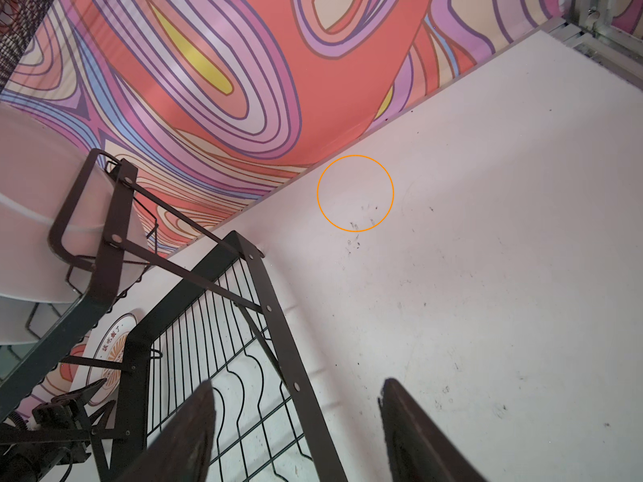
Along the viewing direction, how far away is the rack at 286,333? ~320 millimeters
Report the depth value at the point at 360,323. ~321 millimeters
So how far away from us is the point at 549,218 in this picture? ~278 millimeters
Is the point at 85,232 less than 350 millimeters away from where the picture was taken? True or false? true
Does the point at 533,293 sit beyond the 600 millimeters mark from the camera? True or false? false
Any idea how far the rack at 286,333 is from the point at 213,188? ~366 millimeters
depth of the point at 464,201 ~327 millimeters
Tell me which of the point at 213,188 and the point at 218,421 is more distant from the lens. the point at 213,188
